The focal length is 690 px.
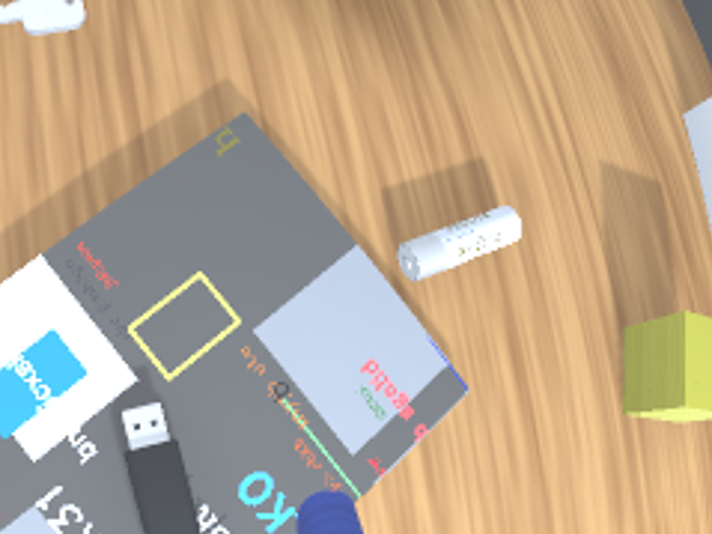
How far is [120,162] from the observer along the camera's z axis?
22.7 cm

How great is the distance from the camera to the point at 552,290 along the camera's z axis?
0.278 metres

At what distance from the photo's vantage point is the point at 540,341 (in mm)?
270

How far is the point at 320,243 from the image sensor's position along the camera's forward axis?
235 mm

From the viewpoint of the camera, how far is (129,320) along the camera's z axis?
20.6 cm

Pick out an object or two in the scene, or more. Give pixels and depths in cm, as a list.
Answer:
- plug (162, 487): 18.8 cm
- key (40, 7): 22.8 cm
- battery (457, 243): 24.9 cm
- book (105, 335): 20.2 cm
- block (683, 368): 24.9 cm

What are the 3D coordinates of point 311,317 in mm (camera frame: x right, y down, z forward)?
(-15, 17, 227)

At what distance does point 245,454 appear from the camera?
0.208m

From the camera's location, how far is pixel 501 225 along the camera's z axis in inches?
10.18

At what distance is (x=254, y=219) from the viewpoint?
229mm
